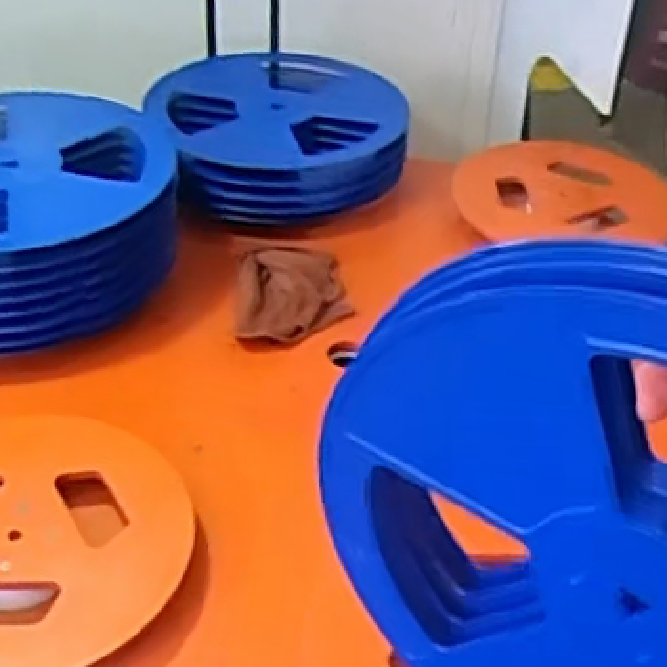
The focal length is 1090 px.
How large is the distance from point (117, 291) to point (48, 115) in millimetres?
254

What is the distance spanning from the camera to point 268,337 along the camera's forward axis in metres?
1.124

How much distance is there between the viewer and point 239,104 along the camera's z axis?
4.531 feet

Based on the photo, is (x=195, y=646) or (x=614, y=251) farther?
(x=195, y=646)

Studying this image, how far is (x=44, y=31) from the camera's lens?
1.467 meters

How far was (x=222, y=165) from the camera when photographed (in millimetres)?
1251

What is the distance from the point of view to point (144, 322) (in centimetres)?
116.6

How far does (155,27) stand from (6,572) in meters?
0.876

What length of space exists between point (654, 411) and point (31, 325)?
0.786 metres

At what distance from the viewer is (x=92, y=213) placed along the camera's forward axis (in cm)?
108.4

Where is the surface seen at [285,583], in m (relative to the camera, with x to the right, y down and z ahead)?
(-0.038, 0.196, 0.872)

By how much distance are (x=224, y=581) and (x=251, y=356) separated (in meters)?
0.287

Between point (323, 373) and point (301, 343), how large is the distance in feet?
0.148

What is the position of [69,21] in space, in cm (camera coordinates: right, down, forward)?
(-35.8, -42.2, 146.2)

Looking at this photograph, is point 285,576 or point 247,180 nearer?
point 285,576

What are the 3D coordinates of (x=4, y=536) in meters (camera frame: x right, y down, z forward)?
(-0.260, 0.160, 0.876)

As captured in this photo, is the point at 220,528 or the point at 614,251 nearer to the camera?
the point at 614,251

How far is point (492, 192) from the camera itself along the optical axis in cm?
135.2

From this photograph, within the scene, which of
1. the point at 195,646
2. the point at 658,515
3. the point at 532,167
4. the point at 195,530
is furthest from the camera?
the point at 532,167

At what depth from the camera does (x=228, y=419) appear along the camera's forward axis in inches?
40.34

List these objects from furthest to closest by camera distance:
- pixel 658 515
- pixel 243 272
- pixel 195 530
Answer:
pixel 243 272 > pixel 195 530 > pixel 658 515

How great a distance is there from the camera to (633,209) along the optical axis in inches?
52.70

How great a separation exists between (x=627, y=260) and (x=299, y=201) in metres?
0.892
